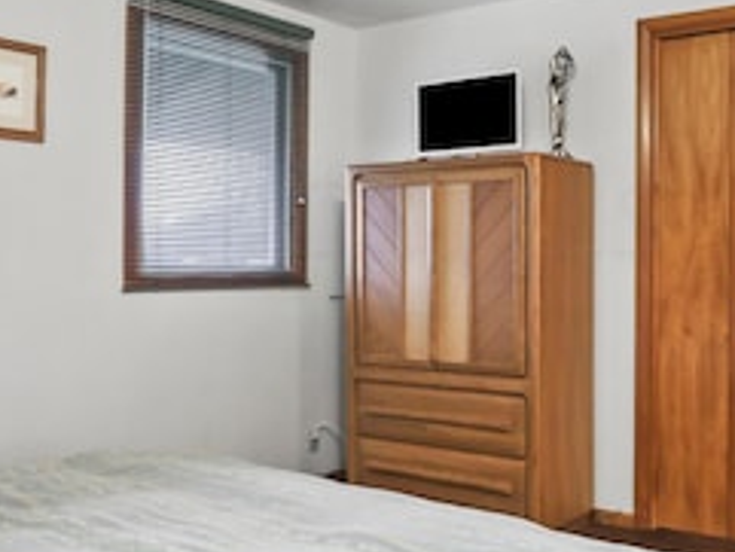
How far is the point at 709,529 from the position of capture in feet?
11.5

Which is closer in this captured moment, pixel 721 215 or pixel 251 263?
pixel 721 215

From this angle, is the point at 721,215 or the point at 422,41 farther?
the point at 422,41

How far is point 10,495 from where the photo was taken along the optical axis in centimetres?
240

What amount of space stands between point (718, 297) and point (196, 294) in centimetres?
211

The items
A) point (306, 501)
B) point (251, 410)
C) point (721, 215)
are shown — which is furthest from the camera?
point (251, 410)

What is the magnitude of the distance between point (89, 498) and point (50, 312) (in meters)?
1.16

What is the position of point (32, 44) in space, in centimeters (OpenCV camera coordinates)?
(-115, -82, 329)

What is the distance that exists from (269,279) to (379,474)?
0.98 m

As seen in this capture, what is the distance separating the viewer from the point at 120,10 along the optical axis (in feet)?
11.6

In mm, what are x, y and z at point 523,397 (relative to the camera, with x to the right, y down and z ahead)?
(611, 462, 3464)

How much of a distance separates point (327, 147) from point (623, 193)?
4.86ft

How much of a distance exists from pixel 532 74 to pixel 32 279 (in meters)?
2.17

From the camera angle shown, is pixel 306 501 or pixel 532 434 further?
pixel 532 434

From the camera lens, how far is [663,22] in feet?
11.5

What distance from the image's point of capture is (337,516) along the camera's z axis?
213cm

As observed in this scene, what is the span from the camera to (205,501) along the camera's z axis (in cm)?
230

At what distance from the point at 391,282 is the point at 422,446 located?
693mm

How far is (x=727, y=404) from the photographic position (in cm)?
344

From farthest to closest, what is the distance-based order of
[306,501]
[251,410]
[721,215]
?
[251,410] → [721,215] → [306,501]

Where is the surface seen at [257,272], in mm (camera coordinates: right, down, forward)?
(-463, -25, 4103)

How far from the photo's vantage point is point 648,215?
359 centimetres

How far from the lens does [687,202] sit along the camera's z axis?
3.52 meters
